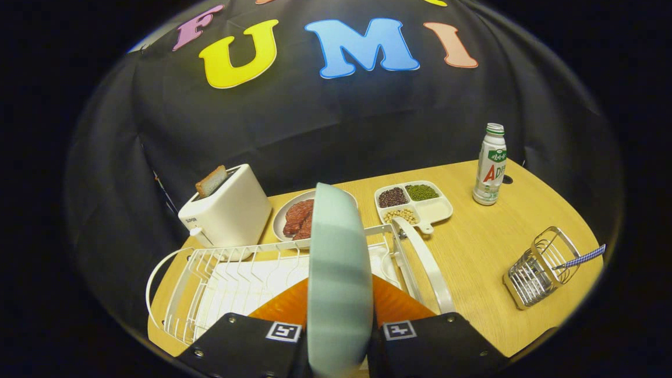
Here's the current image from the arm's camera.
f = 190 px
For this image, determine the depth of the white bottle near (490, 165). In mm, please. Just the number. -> 286
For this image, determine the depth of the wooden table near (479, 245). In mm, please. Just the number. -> 251
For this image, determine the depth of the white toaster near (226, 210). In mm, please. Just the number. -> 319
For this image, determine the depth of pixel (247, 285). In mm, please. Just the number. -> 275
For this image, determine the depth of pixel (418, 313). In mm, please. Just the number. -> 70
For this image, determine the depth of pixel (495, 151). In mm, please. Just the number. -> 265
